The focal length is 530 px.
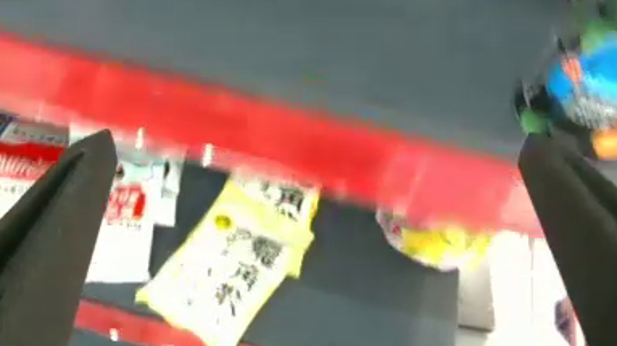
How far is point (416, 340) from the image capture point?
2.092 feet

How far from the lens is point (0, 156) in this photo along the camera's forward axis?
64.9 cm

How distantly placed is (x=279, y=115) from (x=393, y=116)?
5.8 cm

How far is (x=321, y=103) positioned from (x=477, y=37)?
0.12m

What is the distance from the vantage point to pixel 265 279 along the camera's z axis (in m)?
0.62

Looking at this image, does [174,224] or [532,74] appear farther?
[174,224]

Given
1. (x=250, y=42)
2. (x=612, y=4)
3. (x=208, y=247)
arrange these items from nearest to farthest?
1. (x=612, y=4)
2. (x=250, y=42)
3. (x=208, y=247)

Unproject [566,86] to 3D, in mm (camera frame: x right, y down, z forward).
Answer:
(119, -40, 254)

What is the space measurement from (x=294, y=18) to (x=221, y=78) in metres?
0.07

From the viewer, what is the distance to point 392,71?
291 mm

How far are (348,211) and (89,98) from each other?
0.48m

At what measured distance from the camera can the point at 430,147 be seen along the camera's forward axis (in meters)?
0.27

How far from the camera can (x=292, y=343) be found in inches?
24.22

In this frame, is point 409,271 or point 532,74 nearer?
point 532,74

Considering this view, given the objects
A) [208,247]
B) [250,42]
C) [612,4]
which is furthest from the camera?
[208,247]

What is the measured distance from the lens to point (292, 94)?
270mm

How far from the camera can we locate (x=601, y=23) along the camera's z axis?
0.23 m

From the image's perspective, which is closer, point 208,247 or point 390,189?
point 390,189

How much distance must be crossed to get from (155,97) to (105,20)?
5.6 cm

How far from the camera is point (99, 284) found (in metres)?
0.61

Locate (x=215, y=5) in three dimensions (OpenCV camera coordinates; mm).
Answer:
(-55, -98, 306)

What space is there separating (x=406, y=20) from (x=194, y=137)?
14.8 centimetres

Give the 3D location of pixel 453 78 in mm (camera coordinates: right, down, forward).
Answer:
(79, -52, 297)
